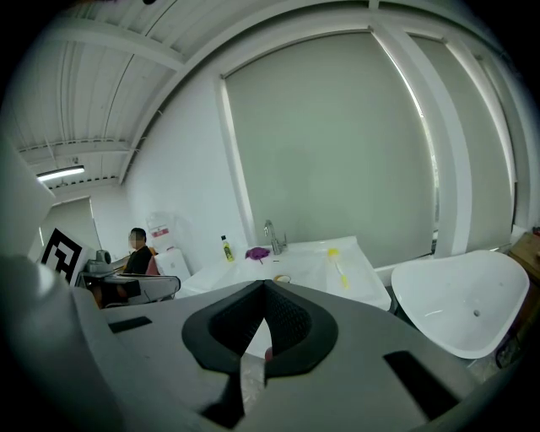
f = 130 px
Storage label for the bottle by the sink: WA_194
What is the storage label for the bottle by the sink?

WA_194

how far is it the point seen at (335, 258) to the spot at pixel (367, 269)
(Unit: mm)

183

How far back from the lens is the point seen at (335, 258) (mm)?

631

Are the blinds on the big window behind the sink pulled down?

Yes, they are down.

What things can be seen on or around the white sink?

A metal tap, a bottle, a purple item and a yellow item.

Depth difference? the spot at pixel (158, 261) vs. the spot at pixel (367, 269). (Unit: mm)

587

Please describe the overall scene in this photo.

The photo shows a bright room with white walls and large windows covered by pale blinds. A white sink with a metal tap stands in front of the windows, with a white basin to its right and a dark gripper in the foreground. On the left, a person in dark clothing is sitting further back in the room.

Work out whether the point seen at (283, 277) or the spot at pixel (339, 269) is the more distant one.

point seen at (283, 277)

